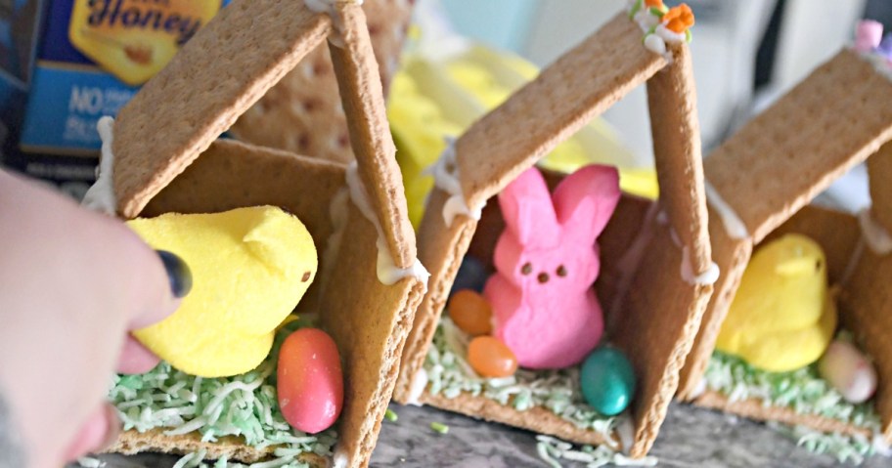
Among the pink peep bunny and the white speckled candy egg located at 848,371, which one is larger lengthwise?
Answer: The pink peep bunny.
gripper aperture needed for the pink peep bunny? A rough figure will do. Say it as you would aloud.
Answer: Three centimetres.
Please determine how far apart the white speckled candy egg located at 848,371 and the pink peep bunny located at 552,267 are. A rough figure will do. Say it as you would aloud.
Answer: Ten centimetres.
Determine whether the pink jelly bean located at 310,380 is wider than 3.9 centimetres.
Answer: No.
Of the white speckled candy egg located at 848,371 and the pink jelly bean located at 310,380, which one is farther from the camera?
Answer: The white speckled candy egg.
